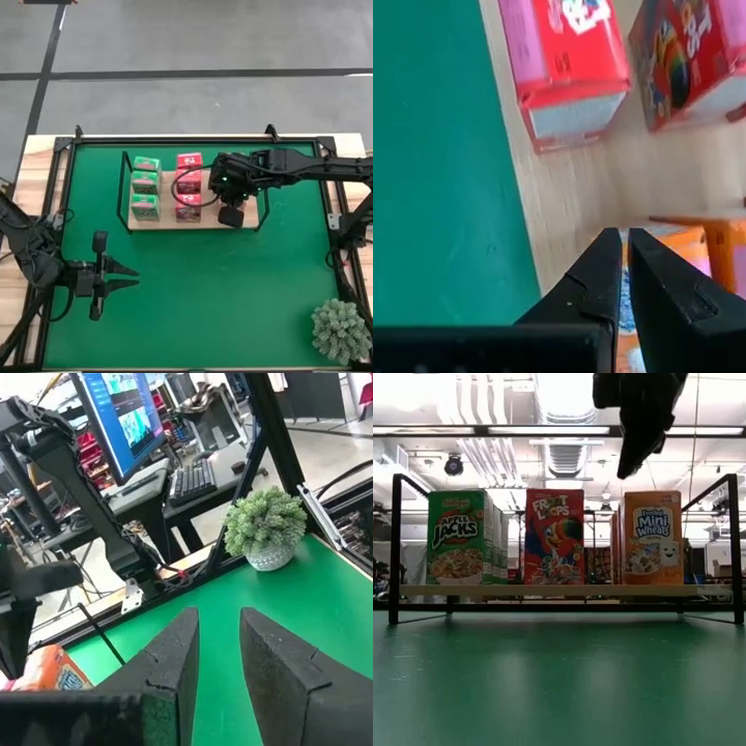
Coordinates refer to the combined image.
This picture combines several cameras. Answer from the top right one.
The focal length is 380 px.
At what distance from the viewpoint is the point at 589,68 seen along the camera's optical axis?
0.426ft

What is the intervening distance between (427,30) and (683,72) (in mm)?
218

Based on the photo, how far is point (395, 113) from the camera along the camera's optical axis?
0.30 metres

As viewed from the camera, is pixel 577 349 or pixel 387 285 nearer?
pixel 577 349

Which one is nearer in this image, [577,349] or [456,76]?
[577,349]

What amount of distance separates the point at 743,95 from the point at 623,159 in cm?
9.4

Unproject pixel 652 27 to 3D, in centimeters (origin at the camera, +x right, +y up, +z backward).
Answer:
(5.3, 8.9, -20.8)

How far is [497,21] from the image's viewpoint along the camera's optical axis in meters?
0.26

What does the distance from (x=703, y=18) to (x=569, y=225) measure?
0.15 metres

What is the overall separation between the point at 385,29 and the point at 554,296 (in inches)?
12.15

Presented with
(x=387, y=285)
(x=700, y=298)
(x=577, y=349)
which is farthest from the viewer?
(x=387, y=285)

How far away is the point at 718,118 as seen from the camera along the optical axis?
0.23 metres

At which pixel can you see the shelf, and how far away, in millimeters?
[691,162], 251 millimeters

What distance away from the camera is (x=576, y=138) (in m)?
0.22

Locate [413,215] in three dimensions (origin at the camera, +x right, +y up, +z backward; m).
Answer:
(-0.108, -0.021, -0.295)

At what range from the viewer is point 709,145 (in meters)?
0.25

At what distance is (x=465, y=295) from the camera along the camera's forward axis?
0.953ft

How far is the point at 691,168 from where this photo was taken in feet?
0.82
